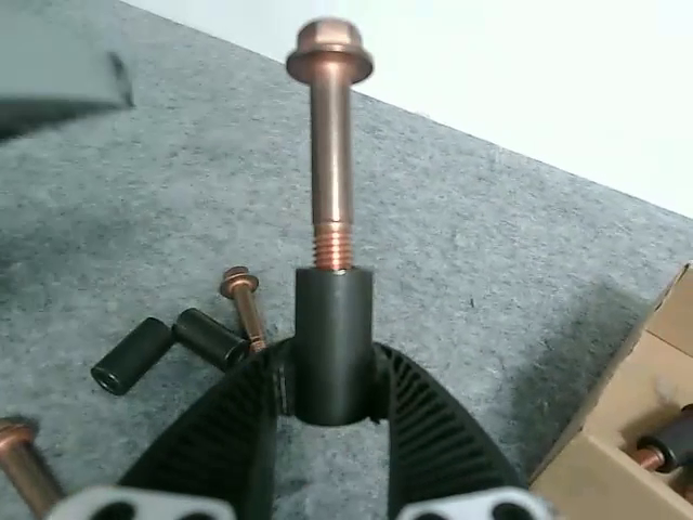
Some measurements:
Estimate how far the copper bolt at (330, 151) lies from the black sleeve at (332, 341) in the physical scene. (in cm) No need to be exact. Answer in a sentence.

The segment joining the black sleeve at (332, 341) and the copper bolt at (330, 151) has a length of 5 cm.

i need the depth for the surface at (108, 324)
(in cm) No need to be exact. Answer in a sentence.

The estimated depth of the surface at (108, 324) from the camera is 24 cm.

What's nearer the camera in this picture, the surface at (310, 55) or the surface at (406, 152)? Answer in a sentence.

Of the two, the surface at (310, 55) and the surface at (406, 152), the one nearest the camera is the surface at (310, 55).

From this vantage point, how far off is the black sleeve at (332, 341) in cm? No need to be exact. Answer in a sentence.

The black sleeve at (332, 341) is at a depth of 11 cm.

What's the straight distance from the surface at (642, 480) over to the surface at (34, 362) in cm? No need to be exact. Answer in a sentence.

A string stretched from the surface at (642, 480) to the surface at (34, 362) would measure 25 cm.

